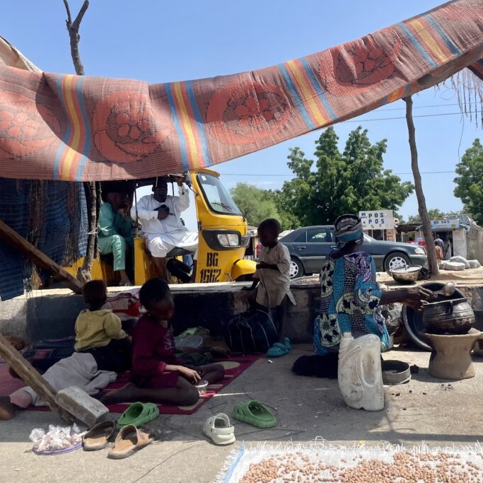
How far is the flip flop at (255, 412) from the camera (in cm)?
328.5
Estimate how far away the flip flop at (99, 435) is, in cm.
306.1
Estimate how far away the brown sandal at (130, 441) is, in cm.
293.8
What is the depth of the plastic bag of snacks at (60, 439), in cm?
301.4
